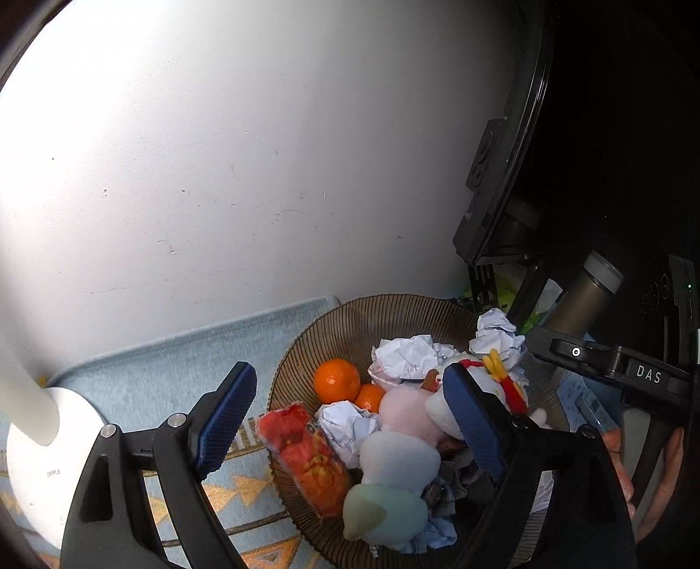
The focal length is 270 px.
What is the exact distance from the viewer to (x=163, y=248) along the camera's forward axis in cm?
15.7

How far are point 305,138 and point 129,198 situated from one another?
12.7 centimetres

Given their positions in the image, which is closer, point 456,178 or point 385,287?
point 456,178

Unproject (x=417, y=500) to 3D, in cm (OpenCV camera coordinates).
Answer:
(4.0, 12.0, 11.7)

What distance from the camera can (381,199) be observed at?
235mm

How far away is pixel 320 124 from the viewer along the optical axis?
0.162m

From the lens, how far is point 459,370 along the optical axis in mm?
101

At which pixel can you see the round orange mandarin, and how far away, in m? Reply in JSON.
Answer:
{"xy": [337, 380], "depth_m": 0.197}

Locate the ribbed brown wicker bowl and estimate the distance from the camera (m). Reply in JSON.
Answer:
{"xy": [350, 324], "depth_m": 0.245}

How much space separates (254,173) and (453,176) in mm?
211

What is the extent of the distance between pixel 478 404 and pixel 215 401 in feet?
0.296

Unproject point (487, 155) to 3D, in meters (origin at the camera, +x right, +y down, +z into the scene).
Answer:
(0.102, -0.100, 0.159)

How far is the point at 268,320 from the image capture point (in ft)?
0.825

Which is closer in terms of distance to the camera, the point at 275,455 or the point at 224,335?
the point at 275,455

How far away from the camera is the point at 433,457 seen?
137 mm

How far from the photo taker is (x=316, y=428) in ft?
0.508

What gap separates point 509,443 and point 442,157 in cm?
25.7

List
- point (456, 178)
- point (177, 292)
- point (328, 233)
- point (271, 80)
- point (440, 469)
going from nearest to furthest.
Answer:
point (271, 80) < point (440, 469) < point (177, 292) < point (328, 233) < point (456, 178)

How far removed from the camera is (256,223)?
18.9cm
